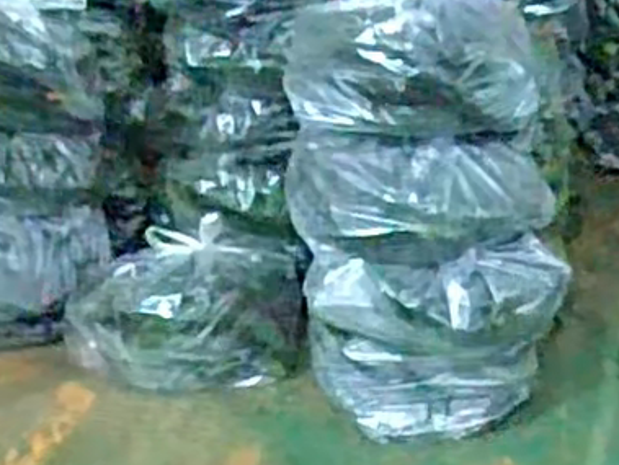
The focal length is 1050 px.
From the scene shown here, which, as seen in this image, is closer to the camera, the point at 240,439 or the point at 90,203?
the point at 240,439

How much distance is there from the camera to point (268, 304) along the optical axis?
1.582 m

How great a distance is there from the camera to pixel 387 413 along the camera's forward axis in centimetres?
145.9

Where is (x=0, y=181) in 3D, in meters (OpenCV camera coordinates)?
(-0.460, -0.074, 1.616)

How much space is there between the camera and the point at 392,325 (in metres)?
1.405

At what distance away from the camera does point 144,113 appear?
1890 millimetres

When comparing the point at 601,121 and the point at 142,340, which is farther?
the point at 601,121

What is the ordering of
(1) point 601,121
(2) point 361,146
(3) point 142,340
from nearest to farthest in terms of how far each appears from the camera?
1. (2) point 361,146
2. (3) point 142,340
3. (1) point 601,121

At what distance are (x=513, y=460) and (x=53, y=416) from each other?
68.0 cm

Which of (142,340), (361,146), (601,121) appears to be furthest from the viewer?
(601,121)

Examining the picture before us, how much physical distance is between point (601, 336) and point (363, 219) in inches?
21.35

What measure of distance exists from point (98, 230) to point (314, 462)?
1.780ft

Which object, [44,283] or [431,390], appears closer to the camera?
[431,390]

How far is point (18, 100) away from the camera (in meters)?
1.611

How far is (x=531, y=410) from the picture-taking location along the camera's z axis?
4.973 ft

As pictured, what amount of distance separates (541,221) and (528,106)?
0.545 ft

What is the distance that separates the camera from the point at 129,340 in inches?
62.10

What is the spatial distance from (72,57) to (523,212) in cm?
74.9

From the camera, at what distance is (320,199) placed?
1.455m

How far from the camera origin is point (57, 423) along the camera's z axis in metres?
1.558

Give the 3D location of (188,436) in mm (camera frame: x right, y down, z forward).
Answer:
(-174, 296, 1524)

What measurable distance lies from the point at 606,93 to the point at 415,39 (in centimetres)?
95.6

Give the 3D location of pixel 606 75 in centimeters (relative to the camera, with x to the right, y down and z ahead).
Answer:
(61.3, -32.4, 214.8)
